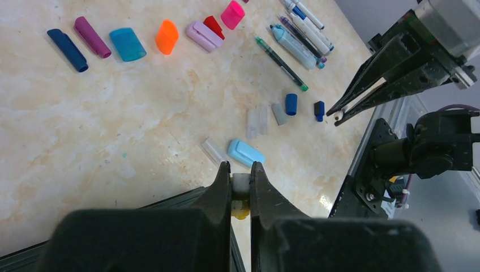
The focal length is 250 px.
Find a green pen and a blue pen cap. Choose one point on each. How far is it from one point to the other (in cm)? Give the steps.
Green pen: pixel (260, 42), depth: about 37.5 cm
Blue pen cap: pixel (127, 45), depth: about 25.5 cm
Difference in the image plane: about 15.5 cm
Depth difference = 37.5 - 25.5 = 12.0 cm
Distance = sqrt(difference in the image plane^2 + depth difference^2) = sqrt(15.5^2 + 12.0^2) = 19.6 cm
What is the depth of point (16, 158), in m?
0.195
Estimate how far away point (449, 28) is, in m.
0.185
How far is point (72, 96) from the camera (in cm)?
22.6
